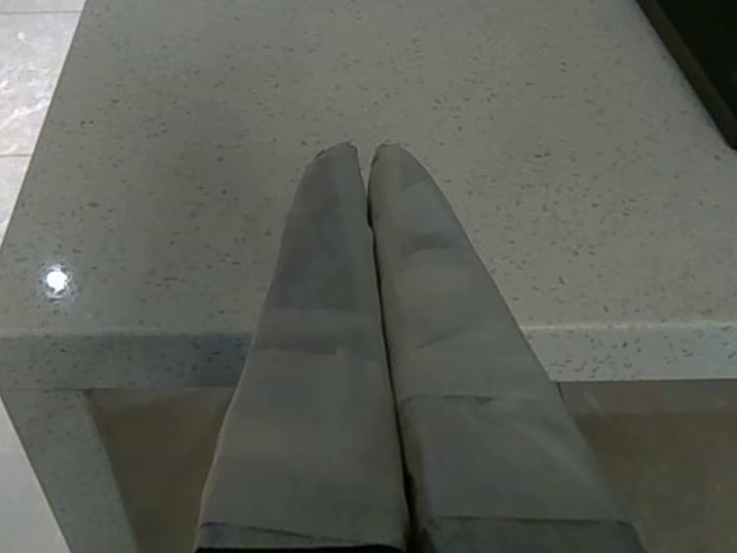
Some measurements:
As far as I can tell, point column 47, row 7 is two hundred twenty-nine centimetres from the camera.
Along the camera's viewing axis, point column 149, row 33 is fifty-four centimetres out.
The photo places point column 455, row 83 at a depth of fifty-one centimetres.
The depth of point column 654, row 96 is fifty-one centimetres.
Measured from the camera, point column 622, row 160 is forty-six centimetres away.
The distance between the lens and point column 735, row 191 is forty-five centimetres.
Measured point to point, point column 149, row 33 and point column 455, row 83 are twenty centimetres apart.
